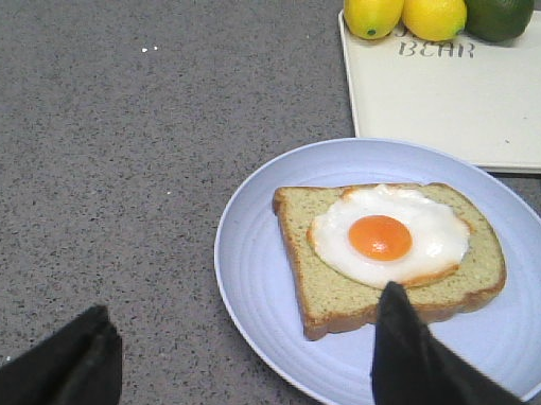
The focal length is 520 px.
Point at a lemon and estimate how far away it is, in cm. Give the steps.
Location: (369, 18)
Edges: (345, 19), (398, 19)
Apparent span = 398 - 345 = 53 px
Physical span ~ 5.3 cm
Distance = focal length * physical span / apparent span = 520 * 5.3 / 53 = 52.0 cm
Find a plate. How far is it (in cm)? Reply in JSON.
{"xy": [516, 339], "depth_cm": 32.3}
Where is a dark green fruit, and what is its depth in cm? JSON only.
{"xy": [494, 20], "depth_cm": 53.2}
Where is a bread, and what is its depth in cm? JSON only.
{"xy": [334, 302], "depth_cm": 31.5}
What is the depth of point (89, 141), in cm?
44.4
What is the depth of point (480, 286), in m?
0.328
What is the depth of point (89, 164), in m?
0.426
